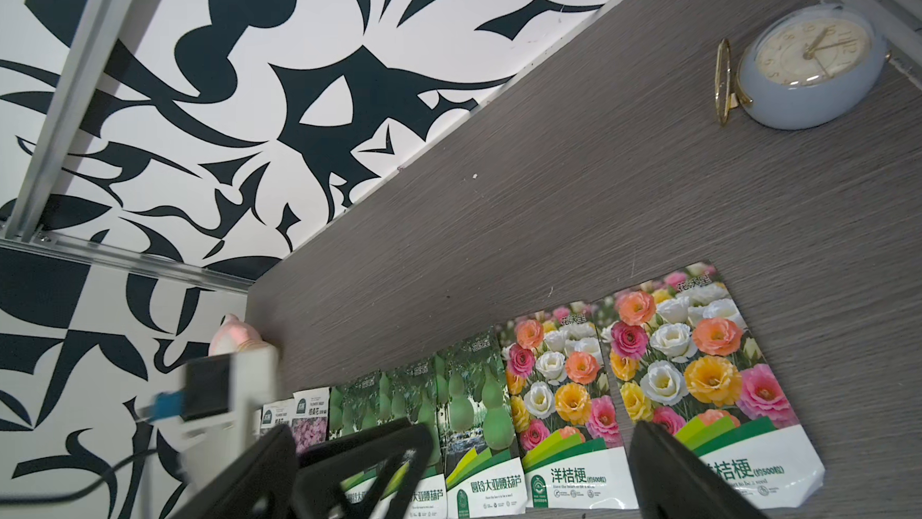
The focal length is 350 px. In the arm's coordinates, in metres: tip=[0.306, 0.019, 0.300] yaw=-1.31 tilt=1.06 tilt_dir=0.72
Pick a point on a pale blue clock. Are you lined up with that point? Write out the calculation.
Pale blue clock: at (807, 67)
Spot straight below the gripper: (683, 423)
Offset right in the picture ~ 0.147 m
Offset up in the picture ~ 0.235 m
Picture right, in the arm's axes = (cos(yaw), sin(yaw)) = (cos(-1.31), sin(-1.31)) = (0.258, -0.966)
Picture up, in the arm's axes = (-sin(yaw), cos(yaw)) = (0.966, 0.258)
Move = offset right * picture right + offset up * picture up = 0.147 * (0.258, -0.966) + 0.235 * (0.966, 0.258) = (0.265, -0.081) m
New position = tip + move = (0.306, 0.019) + (0.265, -0.081) = (0.571, -0.062) m
Distance to move = sqrt(0.265**2 + (-0.081)**2) = 0.277 m
Lined up (within 0.02 m)? 0.277 >= 0.02, so no
